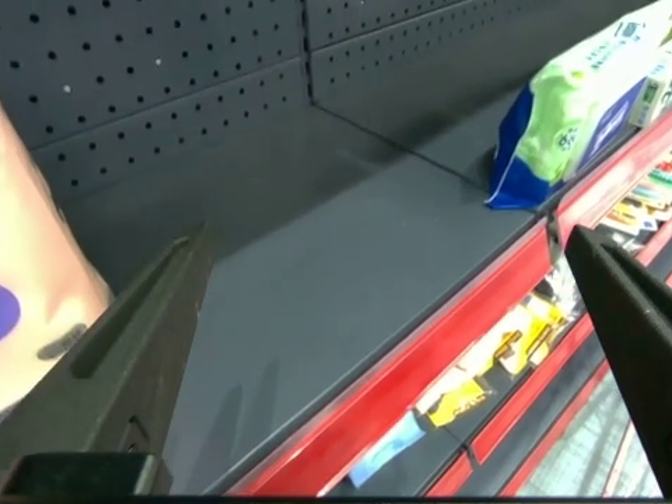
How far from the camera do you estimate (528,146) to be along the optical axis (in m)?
0.337

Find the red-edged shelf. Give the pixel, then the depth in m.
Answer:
[332,280], 0.328 m

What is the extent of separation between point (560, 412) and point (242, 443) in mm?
1058

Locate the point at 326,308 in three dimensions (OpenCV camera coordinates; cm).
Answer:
(-0.6, 3.8, 31.0)

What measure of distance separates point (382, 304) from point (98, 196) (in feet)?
0.920

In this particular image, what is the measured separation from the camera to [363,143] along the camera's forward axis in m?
0.466

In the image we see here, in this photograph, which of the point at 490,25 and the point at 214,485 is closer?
the point at 214,485

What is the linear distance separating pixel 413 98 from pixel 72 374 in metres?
0.510

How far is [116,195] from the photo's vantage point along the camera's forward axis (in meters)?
0.421

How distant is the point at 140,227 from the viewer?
38.8 cm

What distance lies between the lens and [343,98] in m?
0.543

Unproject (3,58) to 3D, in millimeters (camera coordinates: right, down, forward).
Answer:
(-245, -143, 355)

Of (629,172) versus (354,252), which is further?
(629,172)

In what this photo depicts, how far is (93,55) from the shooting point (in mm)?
389

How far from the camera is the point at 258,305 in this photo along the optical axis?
31.8 centimetres

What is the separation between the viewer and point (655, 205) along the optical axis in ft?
3.174

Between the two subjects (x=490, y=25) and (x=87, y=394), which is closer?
(x=87, y=394)

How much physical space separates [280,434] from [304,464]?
0.071ft
